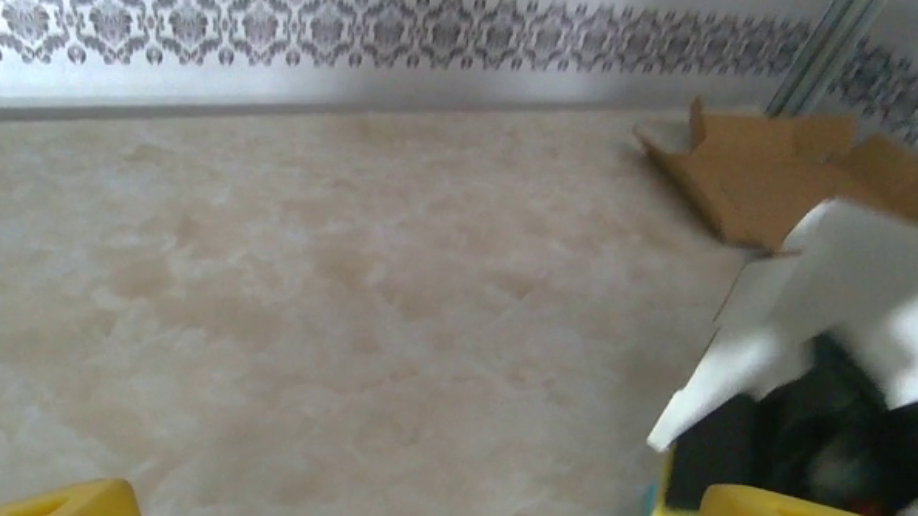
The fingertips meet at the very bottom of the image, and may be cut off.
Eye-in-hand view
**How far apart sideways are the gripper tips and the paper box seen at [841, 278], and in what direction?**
7.1 inches right

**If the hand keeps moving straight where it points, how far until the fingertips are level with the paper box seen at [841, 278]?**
6.5 inches

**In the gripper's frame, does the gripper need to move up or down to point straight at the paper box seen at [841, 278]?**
down

